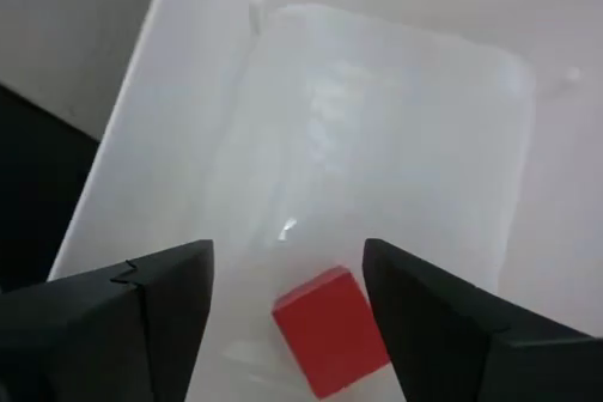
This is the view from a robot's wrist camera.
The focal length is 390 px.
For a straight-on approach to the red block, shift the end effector one centimetre right and two centimetres down.
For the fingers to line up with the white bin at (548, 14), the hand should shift eleven centimetres right.
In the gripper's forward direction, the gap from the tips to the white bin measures eight centimetres.
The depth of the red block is twelve centimetres.
